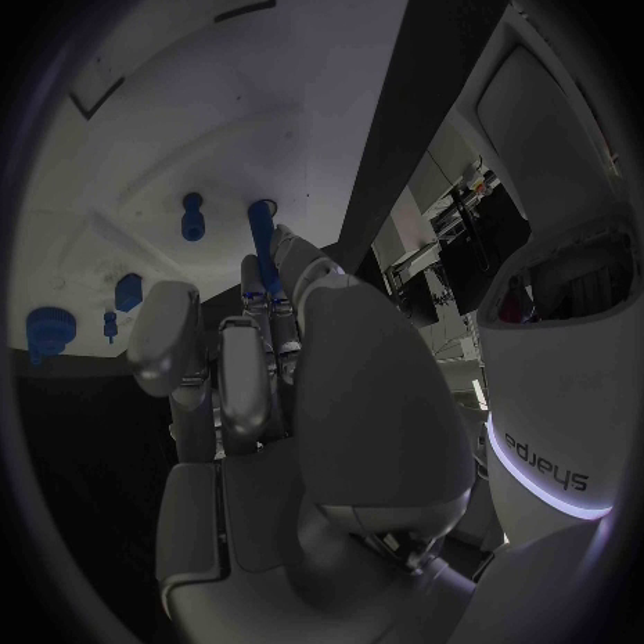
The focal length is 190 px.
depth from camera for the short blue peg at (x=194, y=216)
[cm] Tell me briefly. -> Measured from the camera, the short blue peg at (x=194, y=216) is 8.2 cm away.
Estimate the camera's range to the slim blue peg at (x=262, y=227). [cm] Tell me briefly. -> The range from the camera to the slim blue peg at (x=262, y=227) is 11.8 cm.
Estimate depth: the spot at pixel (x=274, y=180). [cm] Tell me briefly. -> The spot at pixel (x=274, y=180) appears at a camera distance of 10.7 cm.
